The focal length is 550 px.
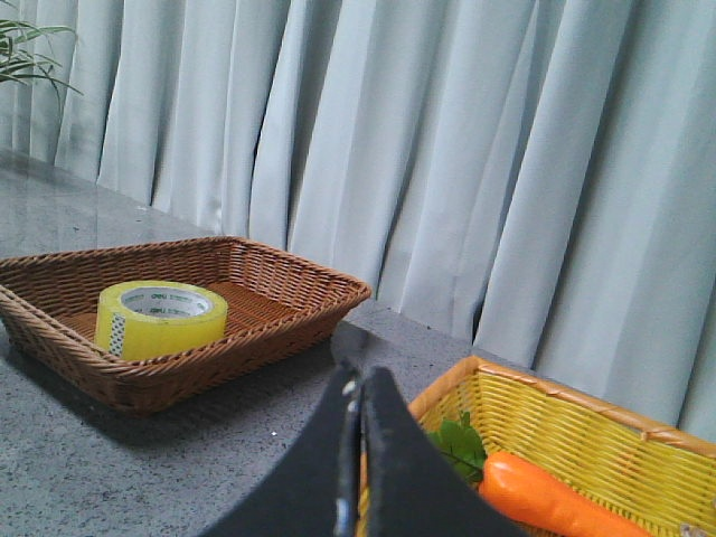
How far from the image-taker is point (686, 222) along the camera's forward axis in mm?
572

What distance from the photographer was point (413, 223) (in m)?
0.770

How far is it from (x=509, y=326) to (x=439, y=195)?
0.186 metres

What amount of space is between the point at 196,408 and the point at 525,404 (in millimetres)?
279

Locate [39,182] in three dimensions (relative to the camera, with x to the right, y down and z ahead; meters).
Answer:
(-0.628, -0.144, 1.076)

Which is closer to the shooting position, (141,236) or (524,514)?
(524,514)

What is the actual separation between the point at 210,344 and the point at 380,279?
408 mm

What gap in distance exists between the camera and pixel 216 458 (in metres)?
0.400

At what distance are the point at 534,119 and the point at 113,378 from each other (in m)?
0.512

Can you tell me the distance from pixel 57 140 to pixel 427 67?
919 mm

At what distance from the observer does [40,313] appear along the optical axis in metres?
0.419

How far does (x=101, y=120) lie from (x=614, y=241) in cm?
100.0

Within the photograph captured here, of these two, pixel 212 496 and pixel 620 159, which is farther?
pixel 620 159

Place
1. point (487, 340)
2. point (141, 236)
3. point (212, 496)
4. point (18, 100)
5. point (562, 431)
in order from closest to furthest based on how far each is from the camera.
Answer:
point (212, 496)
point (562, 431)
point (487, 340)
point (141, 236)
point (18, 100)

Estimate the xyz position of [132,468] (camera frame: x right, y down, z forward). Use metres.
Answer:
(-0.156, 0.143, 0.374)

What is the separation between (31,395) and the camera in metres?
0.428

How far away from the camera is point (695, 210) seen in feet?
1.863

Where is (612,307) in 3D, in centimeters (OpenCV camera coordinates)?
(28.2, 5.7, 62.2)

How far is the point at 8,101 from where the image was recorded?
1311 mm

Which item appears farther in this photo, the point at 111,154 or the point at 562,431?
the point at 111,154

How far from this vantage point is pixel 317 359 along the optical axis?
1.909 ft

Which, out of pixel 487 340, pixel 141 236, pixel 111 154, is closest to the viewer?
pixel 487 340

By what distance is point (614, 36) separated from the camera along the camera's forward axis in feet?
1.934
